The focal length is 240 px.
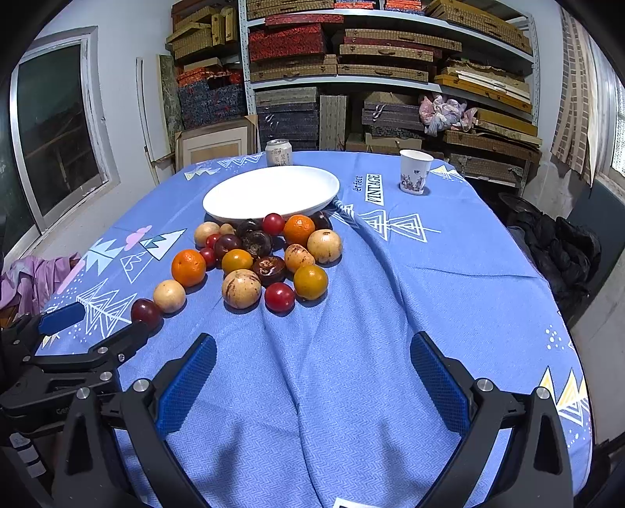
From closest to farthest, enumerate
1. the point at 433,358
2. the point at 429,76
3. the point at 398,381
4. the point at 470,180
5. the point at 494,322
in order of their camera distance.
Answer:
the point at 433,358
the point at 398,381
the point at 494,322
the point at 429,76
the point at 470,180

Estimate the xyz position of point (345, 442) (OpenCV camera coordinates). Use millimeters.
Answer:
(24, 132, 144)

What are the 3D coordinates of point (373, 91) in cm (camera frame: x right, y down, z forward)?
(36.4, -106.8, 115.1)

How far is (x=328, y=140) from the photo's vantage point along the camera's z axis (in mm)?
1369

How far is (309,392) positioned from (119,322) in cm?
26.4

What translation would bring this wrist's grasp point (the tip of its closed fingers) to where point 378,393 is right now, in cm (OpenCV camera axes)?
(5.2, 6.8, 4.5)

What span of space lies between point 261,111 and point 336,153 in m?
0.984

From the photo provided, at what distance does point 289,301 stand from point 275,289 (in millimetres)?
19

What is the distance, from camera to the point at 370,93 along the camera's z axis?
115.3cm

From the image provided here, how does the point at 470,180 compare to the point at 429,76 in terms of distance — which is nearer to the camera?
the point at 429,76

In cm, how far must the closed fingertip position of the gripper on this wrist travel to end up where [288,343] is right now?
9.3

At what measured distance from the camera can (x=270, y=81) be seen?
1126mm

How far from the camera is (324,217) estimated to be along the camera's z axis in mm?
326

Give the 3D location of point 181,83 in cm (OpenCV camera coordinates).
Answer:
(-98.2, -135.8, 118.5)

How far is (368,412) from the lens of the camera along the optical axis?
0.162 meters

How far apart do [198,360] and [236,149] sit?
5.069 feet

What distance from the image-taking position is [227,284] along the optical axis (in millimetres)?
242

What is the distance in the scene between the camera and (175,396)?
6.7 cm

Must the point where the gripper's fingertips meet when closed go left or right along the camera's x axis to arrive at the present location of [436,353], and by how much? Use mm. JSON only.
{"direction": "right", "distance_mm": 49}

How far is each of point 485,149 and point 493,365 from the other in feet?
4.665

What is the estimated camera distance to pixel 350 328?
228 millimetres

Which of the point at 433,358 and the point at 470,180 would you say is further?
the point at 470,180

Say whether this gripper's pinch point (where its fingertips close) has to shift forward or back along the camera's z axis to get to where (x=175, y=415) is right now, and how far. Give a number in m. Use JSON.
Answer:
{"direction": "back", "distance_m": 0.066}

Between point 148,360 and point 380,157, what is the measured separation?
72.2 cm

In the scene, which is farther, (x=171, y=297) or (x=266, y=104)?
(x=266, y=104)

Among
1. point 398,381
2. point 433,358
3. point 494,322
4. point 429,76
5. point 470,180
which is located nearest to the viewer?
point 433,358

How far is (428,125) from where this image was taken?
1.081 metres
